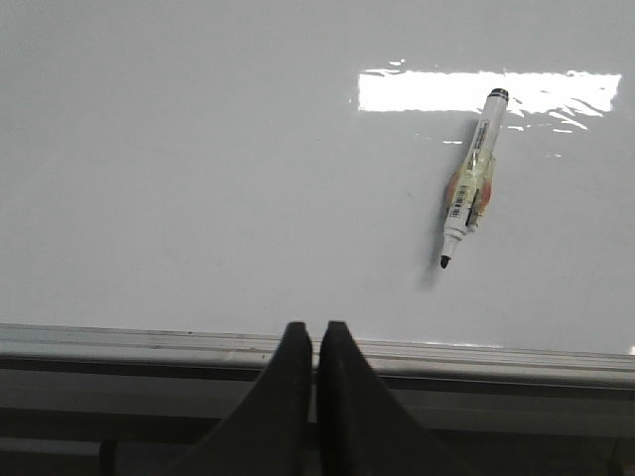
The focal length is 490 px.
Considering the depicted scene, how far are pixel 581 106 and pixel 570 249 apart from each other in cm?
11.5

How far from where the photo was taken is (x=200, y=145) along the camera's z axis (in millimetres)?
351

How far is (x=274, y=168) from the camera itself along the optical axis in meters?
0.35

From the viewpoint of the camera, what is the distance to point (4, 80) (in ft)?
1.18

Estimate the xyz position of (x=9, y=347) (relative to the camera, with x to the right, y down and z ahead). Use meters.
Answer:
(-0.189, 0.079, 0.302)

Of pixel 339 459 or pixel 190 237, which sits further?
pixel 190 237

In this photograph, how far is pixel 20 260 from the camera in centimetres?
32.0

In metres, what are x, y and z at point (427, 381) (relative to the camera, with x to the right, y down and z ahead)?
(0.070, 0.105, 0.316)

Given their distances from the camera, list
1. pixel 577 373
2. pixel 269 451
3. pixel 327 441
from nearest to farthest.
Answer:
pixel 269 451
pixel 327 441
pixel 577 373

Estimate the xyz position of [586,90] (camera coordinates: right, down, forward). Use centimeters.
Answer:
(20.8, -9.9, 38.2)

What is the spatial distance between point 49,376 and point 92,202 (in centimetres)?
11.3

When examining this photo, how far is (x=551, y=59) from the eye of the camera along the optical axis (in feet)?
1.27

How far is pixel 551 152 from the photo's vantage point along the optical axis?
0.37 meters

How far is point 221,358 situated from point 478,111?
0.26 meters

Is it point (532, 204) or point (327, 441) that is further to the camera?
point (532, 204)

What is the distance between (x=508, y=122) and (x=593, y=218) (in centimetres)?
9.2

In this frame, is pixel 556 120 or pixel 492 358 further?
pixel 556 120

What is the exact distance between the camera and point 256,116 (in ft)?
1.18

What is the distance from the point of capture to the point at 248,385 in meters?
0.31

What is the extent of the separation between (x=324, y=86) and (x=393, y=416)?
322 mm

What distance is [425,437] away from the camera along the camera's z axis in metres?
0.07

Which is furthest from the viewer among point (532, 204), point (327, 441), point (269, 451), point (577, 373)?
point (532, 204)

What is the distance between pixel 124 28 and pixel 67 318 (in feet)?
0.72
